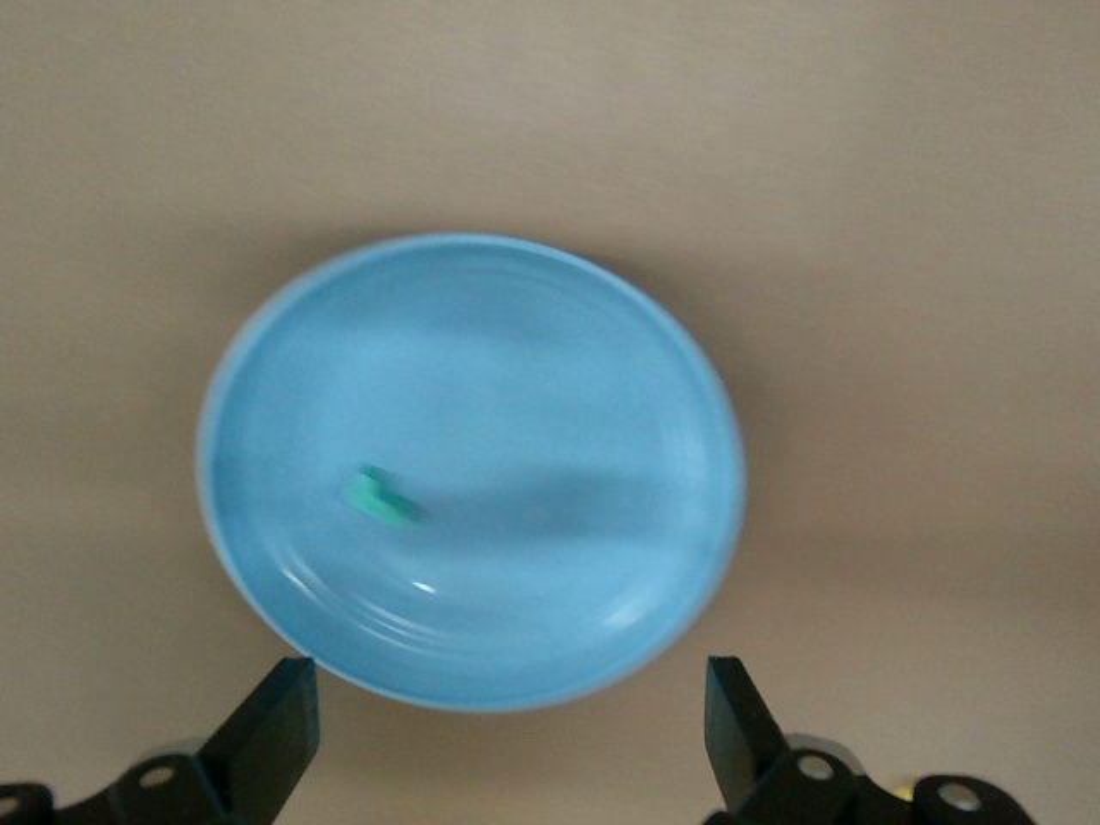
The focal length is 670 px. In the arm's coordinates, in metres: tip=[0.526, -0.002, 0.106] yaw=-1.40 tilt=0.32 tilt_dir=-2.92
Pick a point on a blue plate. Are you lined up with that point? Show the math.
Blue plate: pixel (471, 471)
Spot straight below the gripper: (523, 469)
Offset right in the image ≈ -0.020 m
Offset up in the image ≈ -0.001 m
Image right, in the arm's axes = (cos(yaw), sin(yaw)) = (cos(-1.40), sin(-1.40)) = (0.170, -0.985)
Image up, in the arm's axes = (-sin(yaw), cos(yaw)) = (0.985, 0.170)
Move = offset right * image right + offset up * image up = -0.020 * (0.170, -0.985) + (-0.001) * (0.985, 0.170) = (-0.004, 0.020) m
Goal = tip + move = (0.526, -0.002) + (-0.004, 0.020) = (0.522, 0.018) m
Distance to move = sqrt((-0.004)^2 + 0.020^2) = 0.02040 m
Lined up (within 0.02 m)? 0.02040 >= 0.02, so no
